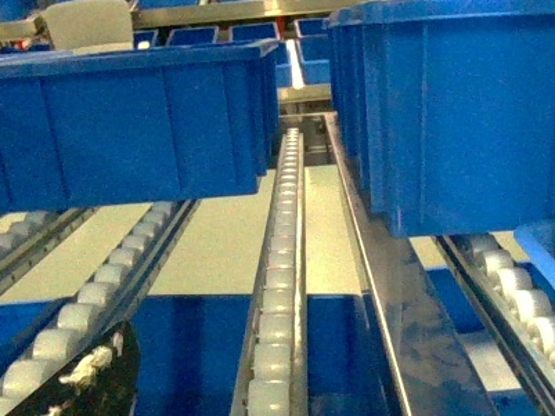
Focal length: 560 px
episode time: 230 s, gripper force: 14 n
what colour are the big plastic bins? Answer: blue
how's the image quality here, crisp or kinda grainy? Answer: a bit grainy and soft
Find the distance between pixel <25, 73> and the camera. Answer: Approximately 618 mm.
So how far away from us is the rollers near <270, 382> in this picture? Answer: 313 mm from the camera.
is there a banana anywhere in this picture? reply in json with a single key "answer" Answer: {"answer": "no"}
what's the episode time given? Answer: the episode time is 230 s.
